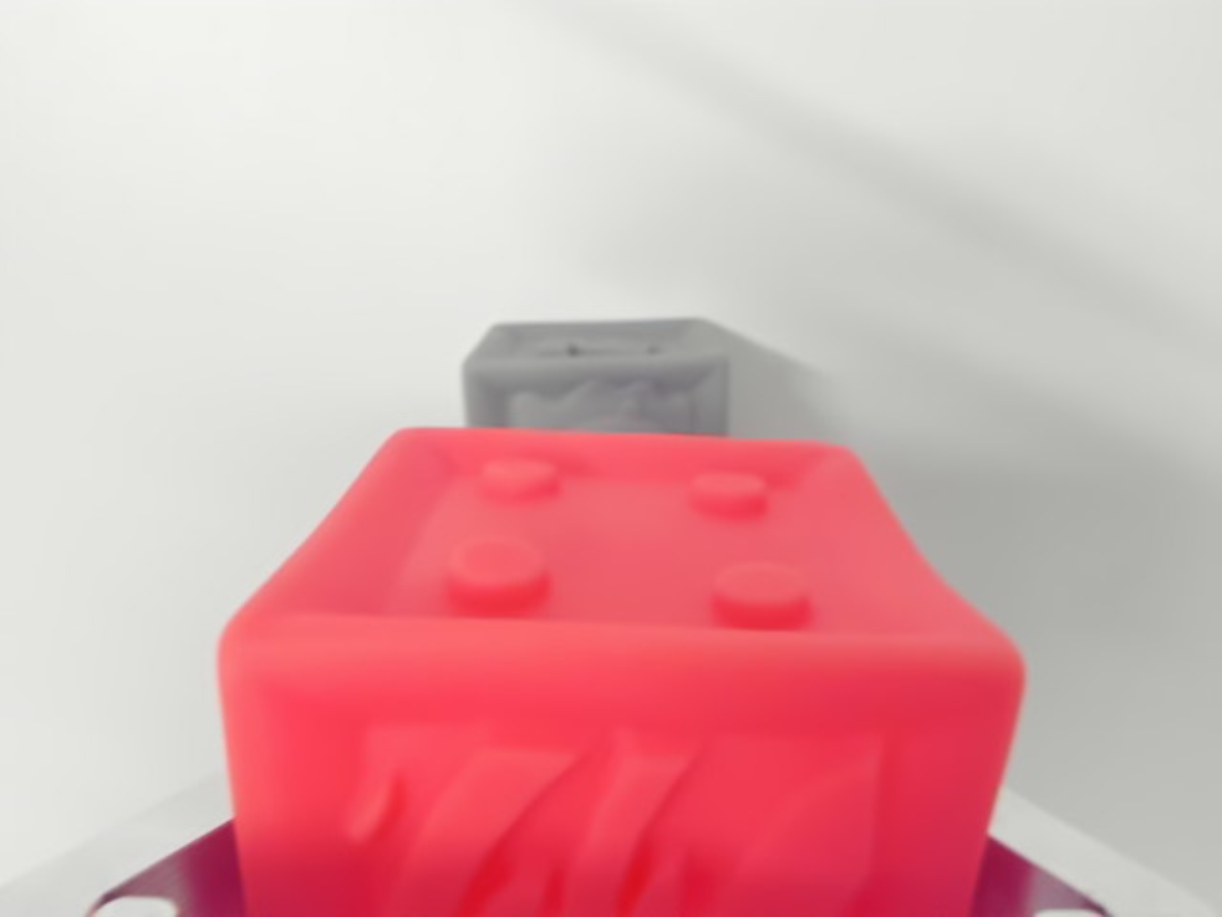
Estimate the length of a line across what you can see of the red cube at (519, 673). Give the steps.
Real span: about 5.6 cm
Edge pixels: (222, 673), (1020, 673)
Span in pixels = 1020 - 222 = 798 px
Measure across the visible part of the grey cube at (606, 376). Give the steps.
Real span: about 5.2 cm
Edge pixels: (464, 376), (728, 376)
Span in pixels = 728 - 464 = 264 px
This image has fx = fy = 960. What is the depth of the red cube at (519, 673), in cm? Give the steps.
Distance from the camera = focal length * real span / span in pixels = 960 * 5.6 / 798 = 6.7 cm
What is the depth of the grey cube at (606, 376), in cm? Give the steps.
Distance from the camera = focal length * real span / span in pixels = 960 * 5.2 / 264 = 18.9 cm
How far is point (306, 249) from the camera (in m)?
0.236
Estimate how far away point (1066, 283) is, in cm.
24.0
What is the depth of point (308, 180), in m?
0.231
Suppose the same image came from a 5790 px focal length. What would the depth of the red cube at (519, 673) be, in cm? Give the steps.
Distance from the camera = focal length * real span / span in pixels = 5790 * 5.6 / 798 = 40.6 cm
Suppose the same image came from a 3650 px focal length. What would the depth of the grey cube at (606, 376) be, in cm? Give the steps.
Distance from the camera = focal length * real span / span in pixels = 3650 * 5.2 / 264 = 71.9 cm
